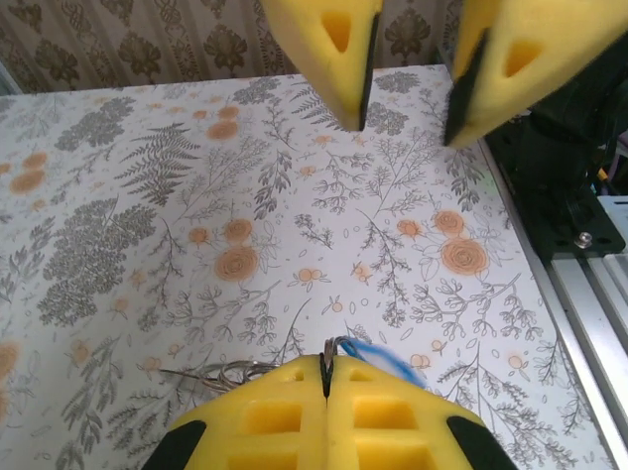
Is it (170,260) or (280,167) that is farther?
(280,167)

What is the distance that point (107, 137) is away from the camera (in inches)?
20.00

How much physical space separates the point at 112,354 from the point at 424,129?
1.298 feet

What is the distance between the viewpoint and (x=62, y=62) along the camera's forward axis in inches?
24.80

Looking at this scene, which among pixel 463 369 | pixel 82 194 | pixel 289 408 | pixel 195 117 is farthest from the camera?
pixel 195 117

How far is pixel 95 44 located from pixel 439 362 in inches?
26.40

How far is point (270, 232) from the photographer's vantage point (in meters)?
0.37

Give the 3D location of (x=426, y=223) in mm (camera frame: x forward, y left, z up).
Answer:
(363, -106, 11)

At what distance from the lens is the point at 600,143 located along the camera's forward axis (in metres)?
0.30

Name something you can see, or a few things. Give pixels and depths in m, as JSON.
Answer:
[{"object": "tag", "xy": [383, 357], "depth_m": 0.284}]

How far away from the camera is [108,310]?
0.33m

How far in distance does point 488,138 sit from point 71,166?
49.5cm

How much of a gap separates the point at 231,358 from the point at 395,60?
0.52 meters

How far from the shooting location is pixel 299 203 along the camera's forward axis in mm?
396

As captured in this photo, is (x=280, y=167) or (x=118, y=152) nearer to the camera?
(x=280, y=167)

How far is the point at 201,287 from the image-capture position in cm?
34.0

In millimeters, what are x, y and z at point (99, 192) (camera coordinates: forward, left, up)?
(436, 242, 48)

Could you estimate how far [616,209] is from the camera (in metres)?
0.35
